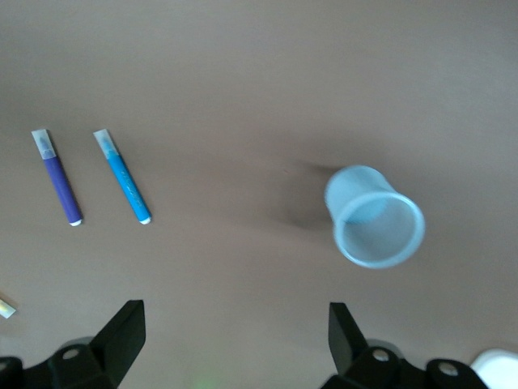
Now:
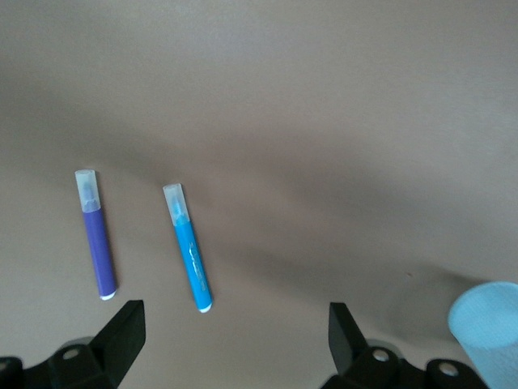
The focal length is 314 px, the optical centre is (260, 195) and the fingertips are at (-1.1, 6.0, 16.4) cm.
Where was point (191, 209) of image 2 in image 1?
[117, 145]
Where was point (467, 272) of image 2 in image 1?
[328, 163]
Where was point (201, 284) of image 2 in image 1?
[137, 201]
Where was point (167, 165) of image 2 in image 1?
[95, 117]
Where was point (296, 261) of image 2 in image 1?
[201, 172]
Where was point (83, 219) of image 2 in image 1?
[44, 165]
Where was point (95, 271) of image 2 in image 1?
[62, 205]
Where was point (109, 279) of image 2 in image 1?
[74, 210]
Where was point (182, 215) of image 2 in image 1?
[111, 151]
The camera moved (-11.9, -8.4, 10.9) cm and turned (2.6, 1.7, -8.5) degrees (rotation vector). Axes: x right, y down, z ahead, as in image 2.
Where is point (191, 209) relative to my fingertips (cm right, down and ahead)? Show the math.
Same point in image 1: (117, 145)
Lens distortion: small
Corrected for the turn = (117, 145) rotated by (-2.6, -1.7, 8.5) degrees = (115, 138)
Disparity in x = 115 − 191 = -76 px
Pixels from centre = 115 − 260 = -145 px
Depth = (focal length × move right − pixels from centre × move ahead) / disparity = (314 × (-11.9) − (-145) × 10.9) / (-76) = (-3736.6 − (-1580.5)) / (-76) = -2156.1 / (-76) = 28.4 cm
Right of the camera = (x − centre x) × depth / focal length = (191 − 260) × 28.4 / 314 = -6.2 cm
Down from the camera = (y − centre y) × depth / focal length = (209 − 195) × 28.4 / 314 = 1.3 cm
From the fingertips = (right, down, depth) − fingertips = (-6.2, 1.3, 28.4) − (-1.1, 6.0, 16.4) = (-5.1, -4.7, 12.0) cm
Would closing now pinch that exact spot? no
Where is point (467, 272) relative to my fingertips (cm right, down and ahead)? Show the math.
Same point in image 1: (328, 163)
Lens distortion: small
Corrected for the turn = (328, 163) rotated by (-2.6, -1.7, 8.5) degrees = (321, 187)
Disparity in x = 321 − 467 = -146 px
Pixels from centre = 321 − 260 = 61 px
Depth = (focal length × move right − pixels from centre × move ahead) / disparity = (314 × (-11.9) − 61 × 10.9) / (-146) = (-3736.6 − 664.9) / (-146) = -4401.5 / (-146) = 30.1 cm
Right of the camera ≈ 20.0 cm
Down from the camera ≈ 7.5 cm
From the fingertips = (right, down, depth) − fingertips = (20.0, 7.5, 30.1) − (-1.1, 6.0, 16.4) = (21.1, 1.5, 13.7) cm
Would closing now pinch that exact spot? no
